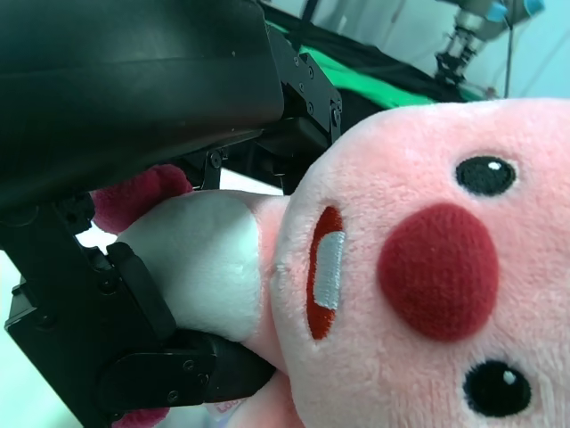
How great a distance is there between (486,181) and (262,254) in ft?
0.185

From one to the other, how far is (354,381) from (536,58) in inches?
86.30

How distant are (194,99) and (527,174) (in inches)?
2.61

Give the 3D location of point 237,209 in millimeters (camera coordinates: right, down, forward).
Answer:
(-15, -1, 101)

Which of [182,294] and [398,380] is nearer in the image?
[398,380]

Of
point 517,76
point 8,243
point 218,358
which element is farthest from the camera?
point 517,76

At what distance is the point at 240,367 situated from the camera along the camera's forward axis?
97 millimetres

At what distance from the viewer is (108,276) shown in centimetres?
7.8

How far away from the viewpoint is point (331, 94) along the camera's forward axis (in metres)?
0.145

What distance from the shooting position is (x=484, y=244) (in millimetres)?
66

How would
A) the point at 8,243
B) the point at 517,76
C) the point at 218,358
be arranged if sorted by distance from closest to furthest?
the point at 8,243, the point at 218,358, the point at 517,76

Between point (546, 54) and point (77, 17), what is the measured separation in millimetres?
2234

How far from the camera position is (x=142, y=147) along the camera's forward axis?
0.211ft

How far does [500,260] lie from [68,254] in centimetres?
8.6

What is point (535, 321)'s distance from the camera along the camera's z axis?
0.207ft

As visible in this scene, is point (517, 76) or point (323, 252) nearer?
point (323, 252)

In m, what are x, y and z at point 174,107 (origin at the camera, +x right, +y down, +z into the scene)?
(-0.022, -0.020, 0.066)

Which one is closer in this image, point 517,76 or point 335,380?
point 335,380

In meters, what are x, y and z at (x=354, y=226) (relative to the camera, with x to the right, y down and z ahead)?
(0.014, 0.003, 0.079)

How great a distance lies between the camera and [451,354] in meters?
0.068

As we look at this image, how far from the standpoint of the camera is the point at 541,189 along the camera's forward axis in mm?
65

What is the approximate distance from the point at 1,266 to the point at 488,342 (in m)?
0.298

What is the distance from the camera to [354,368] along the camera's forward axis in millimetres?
73
